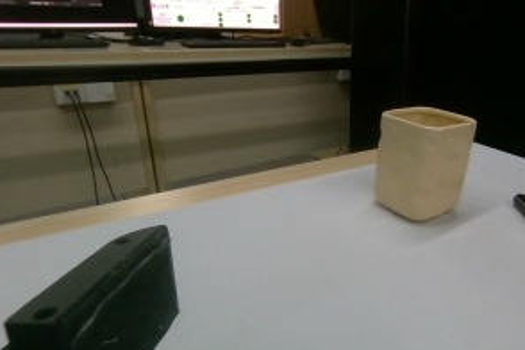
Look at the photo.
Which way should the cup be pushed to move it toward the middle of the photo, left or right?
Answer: left
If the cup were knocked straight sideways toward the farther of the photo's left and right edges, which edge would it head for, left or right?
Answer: left
